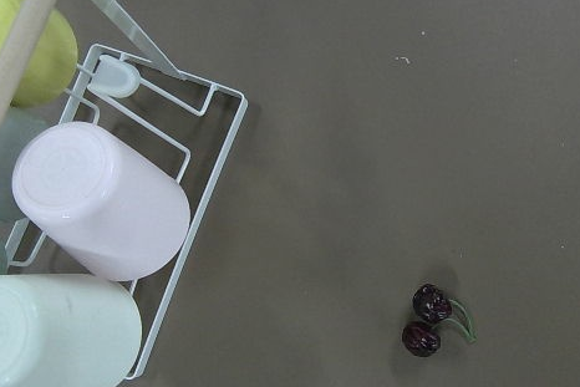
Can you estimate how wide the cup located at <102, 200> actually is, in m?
I'd say 0.062 m.
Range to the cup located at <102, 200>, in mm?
284 mm.
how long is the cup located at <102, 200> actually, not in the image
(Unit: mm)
98 mm.
